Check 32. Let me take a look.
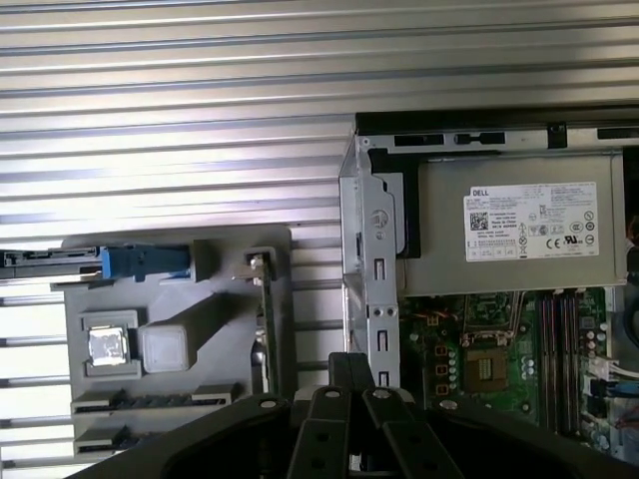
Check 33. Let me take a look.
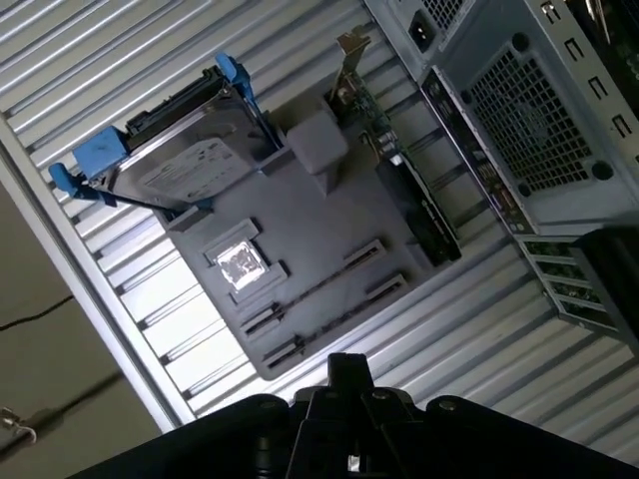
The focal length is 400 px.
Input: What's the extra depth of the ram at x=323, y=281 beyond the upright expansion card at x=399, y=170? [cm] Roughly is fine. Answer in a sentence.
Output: That's about 8 centimeters.
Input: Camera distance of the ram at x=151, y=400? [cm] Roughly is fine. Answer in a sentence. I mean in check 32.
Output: I'd estimate 36 centimeters.
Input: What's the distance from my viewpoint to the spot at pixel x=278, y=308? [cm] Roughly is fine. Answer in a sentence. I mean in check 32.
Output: The camera is 38 centimeters from the spot at pixel x=278, y=308.
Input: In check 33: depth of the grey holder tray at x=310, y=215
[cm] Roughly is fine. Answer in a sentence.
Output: It's about 36 centimeters away.
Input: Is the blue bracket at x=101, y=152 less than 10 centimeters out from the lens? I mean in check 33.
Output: No.
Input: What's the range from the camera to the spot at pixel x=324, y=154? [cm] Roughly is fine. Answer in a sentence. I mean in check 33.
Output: It's about 22 centimeters away.
